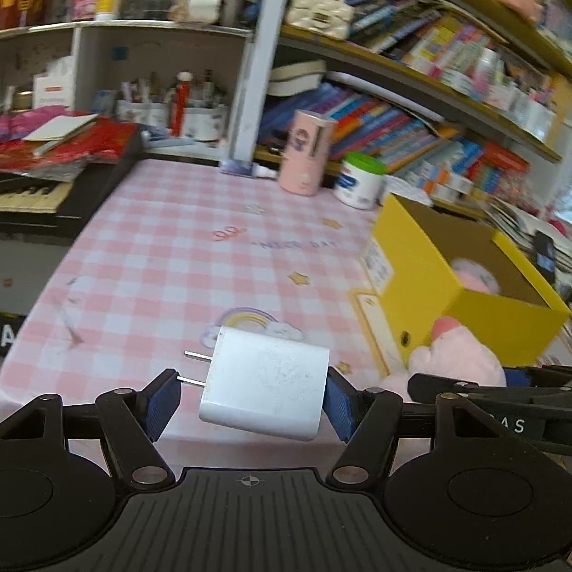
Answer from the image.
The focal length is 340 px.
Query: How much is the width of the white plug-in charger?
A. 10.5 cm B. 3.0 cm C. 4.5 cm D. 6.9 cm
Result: C
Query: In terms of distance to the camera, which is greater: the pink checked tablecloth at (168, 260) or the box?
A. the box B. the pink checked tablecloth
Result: B
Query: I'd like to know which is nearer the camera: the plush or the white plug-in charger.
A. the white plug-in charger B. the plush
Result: A
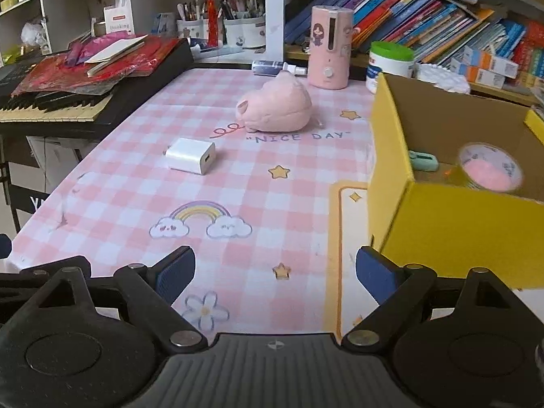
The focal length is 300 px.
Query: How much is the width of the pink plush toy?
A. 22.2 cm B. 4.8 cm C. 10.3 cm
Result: C
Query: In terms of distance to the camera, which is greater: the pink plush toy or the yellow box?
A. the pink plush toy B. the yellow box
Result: A
